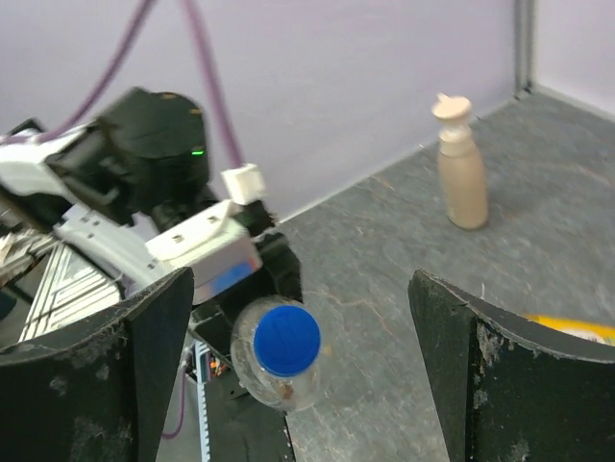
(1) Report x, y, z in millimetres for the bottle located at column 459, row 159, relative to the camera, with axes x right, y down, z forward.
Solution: [218, -103, 530]
